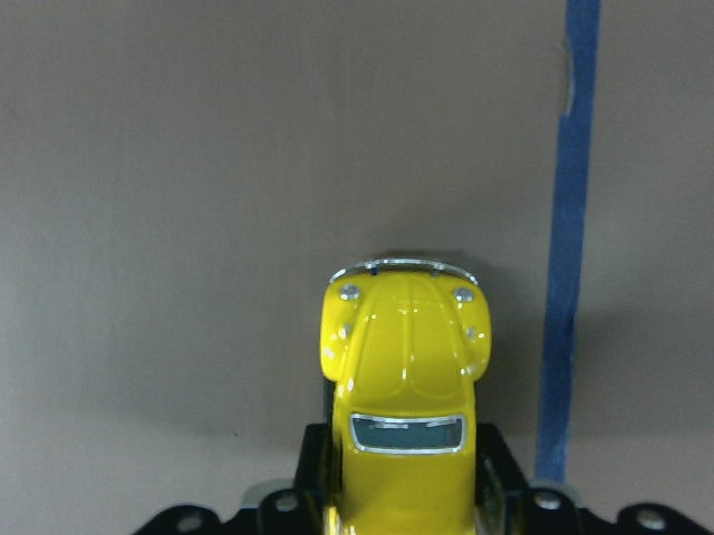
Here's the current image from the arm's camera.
In camera terms, does the TCP go up or down to point at the yellow beetle car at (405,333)? Answer in a sentence.
=> Shift up, then it points at the yellow beetle car.
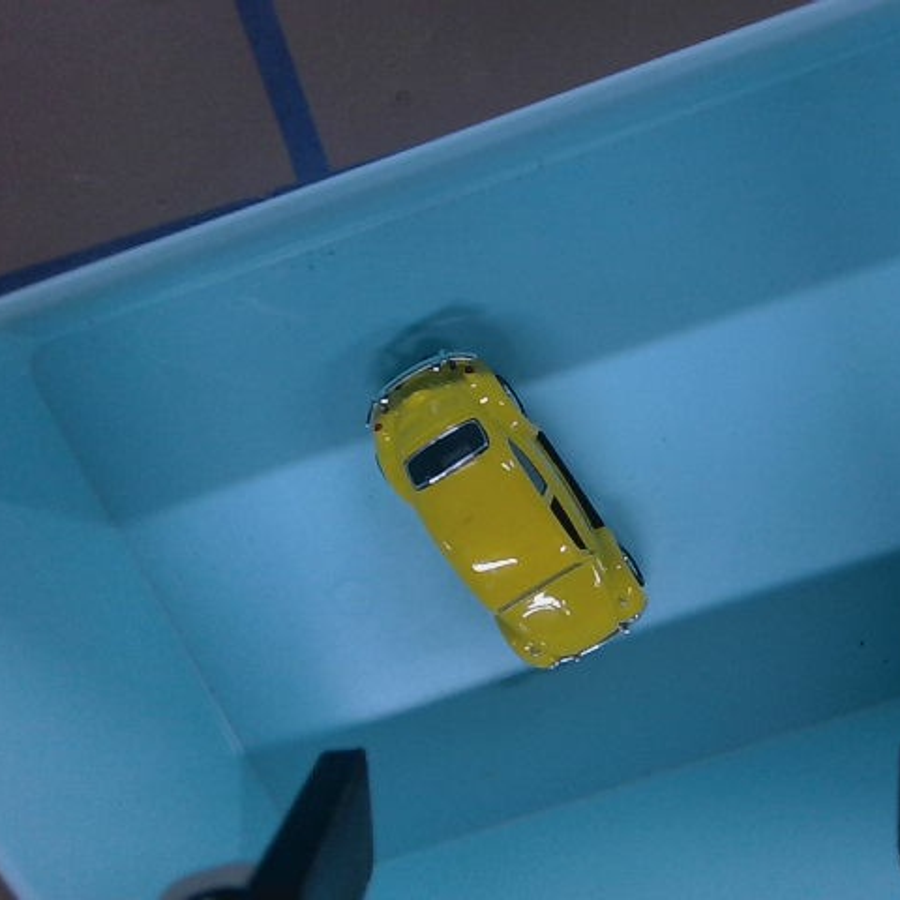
In camera terms, does the TCP go up or down to point at the yellow beetle car? Answer in a sentence.
=> Shift up, then it points at the yellow beetle car.
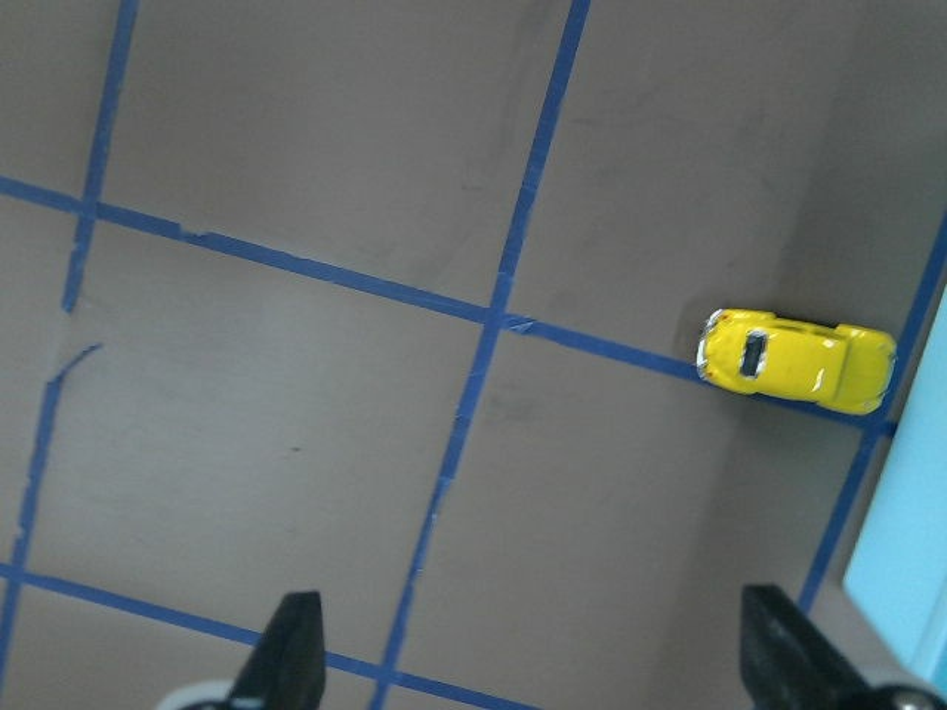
In camera terms, does the TCP go up or down to point at the yellow beetle car? Answer in a sentence.
=> Shift up, then it points at the yellow beetle car.
